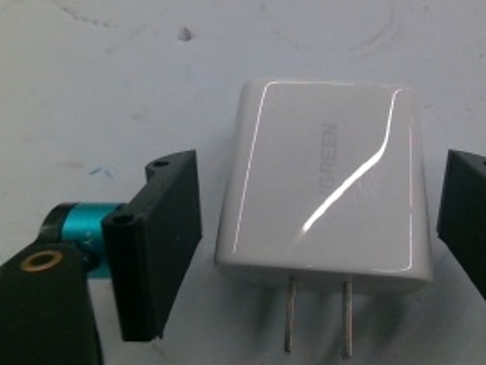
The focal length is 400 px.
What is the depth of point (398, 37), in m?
0.14
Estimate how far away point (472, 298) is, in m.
0.10
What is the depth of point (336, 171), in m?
0.09
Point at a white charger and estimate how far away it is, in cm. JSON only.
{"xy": [320, 189], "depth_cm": 8.7}
